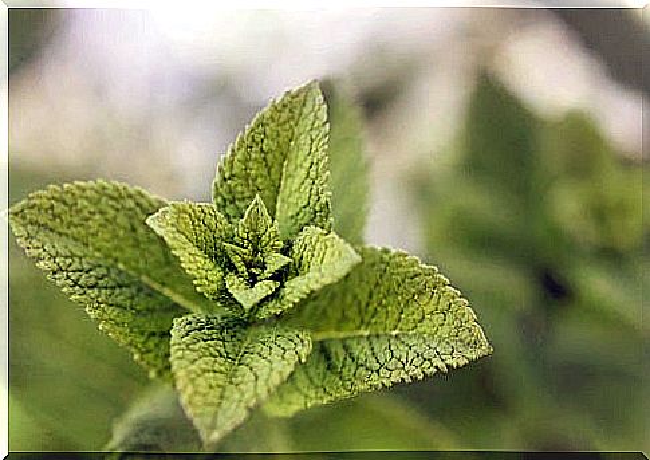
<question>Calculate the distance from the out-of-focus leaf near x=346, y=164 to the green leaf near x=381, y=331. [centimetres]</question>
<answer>3.6 cm</answer>
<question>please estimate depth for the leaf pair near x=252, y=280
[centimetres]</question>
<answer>23.7 cm</answer>
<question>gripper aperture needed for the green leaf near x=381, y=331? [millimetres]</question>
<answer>23 mm</answer>
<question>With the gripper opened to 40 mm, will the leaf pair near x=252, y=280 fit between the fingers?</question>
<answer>no</answer>
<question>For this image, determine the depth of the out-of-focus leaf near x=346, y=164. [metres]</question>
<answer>0.256 m</answer>
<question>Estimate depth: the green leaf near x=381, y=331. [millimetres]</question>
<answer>236 mm</answer>
